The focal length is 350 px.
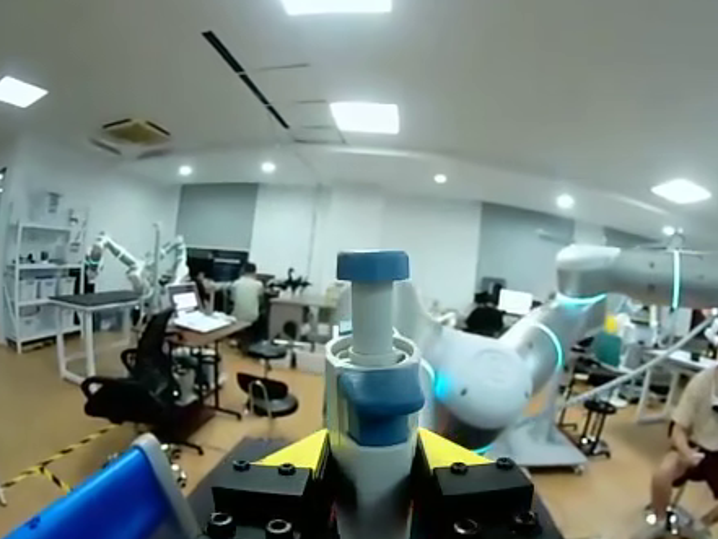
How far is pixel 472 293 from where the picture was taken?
5.232 metres

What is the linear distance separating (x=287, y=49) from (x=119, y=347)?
12.313 feet

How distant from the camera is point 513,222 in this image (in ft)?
17.157

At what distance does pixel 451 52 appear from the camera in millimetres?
1862

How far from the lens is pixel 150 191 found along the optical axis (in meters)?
5.145

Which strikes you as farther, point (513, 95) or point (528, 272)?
point (528, 272)

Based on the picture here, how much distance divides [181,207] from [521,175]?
18.086 ft

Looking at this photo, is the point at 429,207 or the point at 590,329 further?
the point at 429,207

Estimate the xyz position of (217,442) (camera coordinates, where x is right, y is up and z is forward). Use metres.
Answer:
(-0.940, -1.103, 1.919)

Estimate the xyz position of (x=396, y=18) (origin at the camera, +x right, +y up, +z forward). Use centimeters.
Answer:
(19.7, 145.2, 159.5)

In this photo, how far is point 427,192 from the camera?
5241 millimetres

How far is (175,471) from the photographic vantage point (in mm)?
1376

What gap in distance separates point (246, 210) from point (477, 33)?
4717 millimetres

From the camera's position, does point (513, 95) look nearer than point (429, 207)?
Yes

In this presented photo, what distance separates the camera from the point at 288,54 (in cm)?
204.6

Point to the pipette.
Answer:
(370, 385)

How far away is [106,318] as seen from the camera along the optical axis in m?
4.152

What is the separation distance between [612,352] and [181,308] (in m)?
3.102
